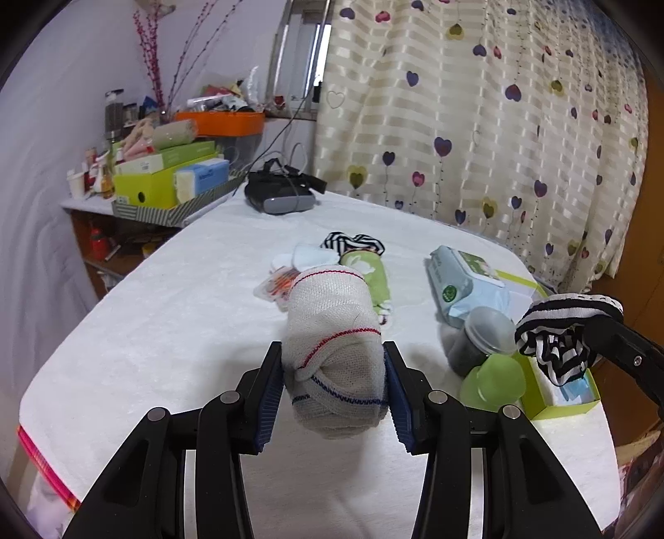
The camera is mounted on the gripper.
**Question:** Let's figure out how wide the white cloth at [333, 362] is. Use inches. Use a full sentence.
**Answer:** The span of the white cloth at [333, 362] from edge to edge is 1.6 inches.

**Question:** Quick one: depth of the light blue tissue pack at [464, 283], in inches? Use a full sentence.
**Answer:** The light blue tissue pack at [464, 283] sits 11.5 inches from the camera.

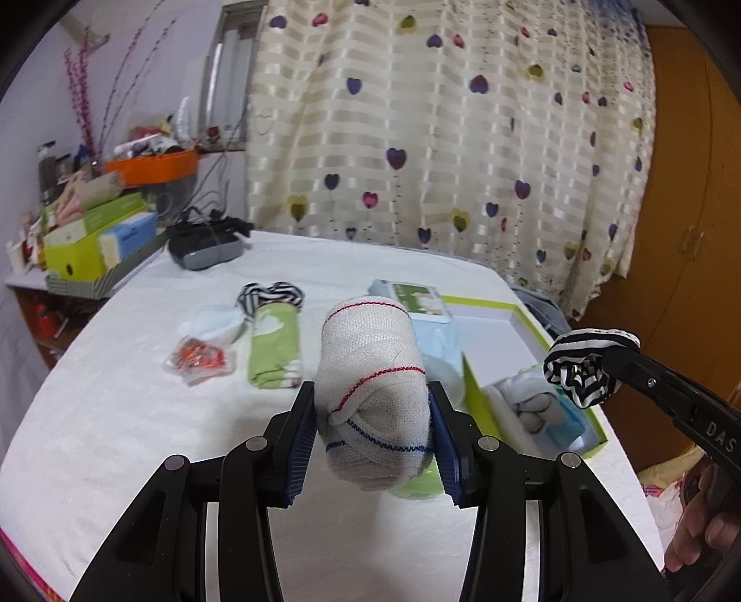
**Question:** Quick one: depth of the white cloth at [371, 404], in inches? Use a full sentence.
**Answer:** The white cloth at [371, 404] sits 3.5 inches from the camera.

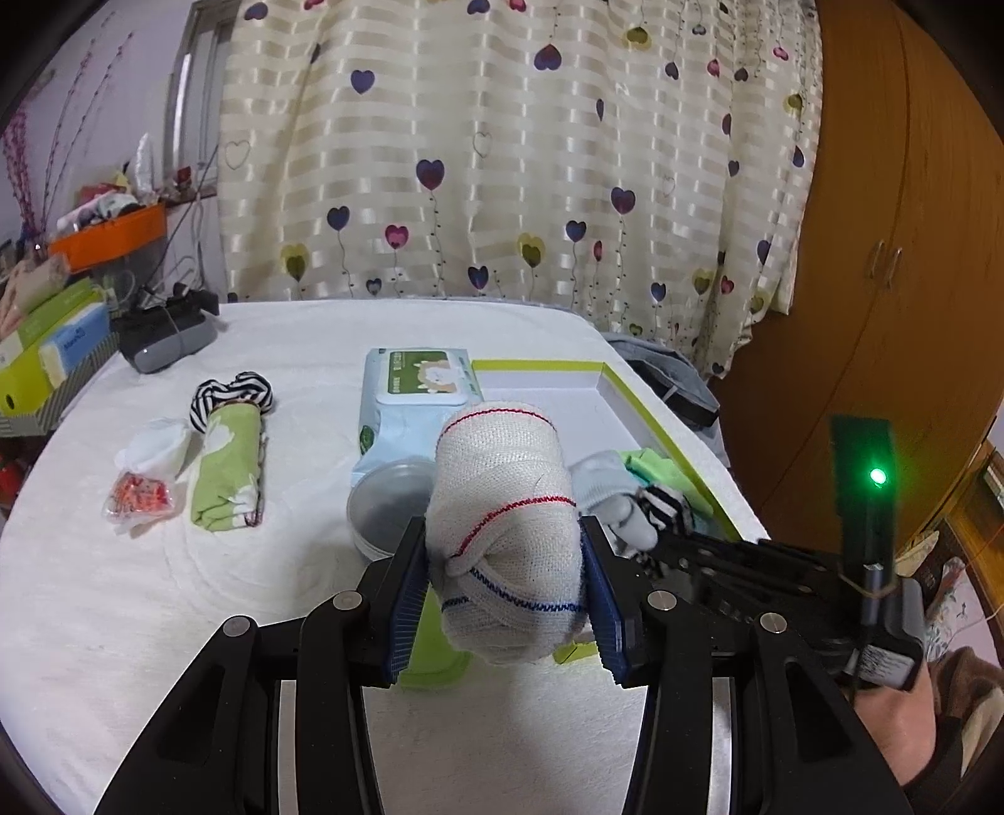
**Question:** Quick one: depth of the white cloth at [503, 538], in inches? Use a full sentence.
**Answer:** The white cloth at [503, 538] sits 3.6 inches from the camera.

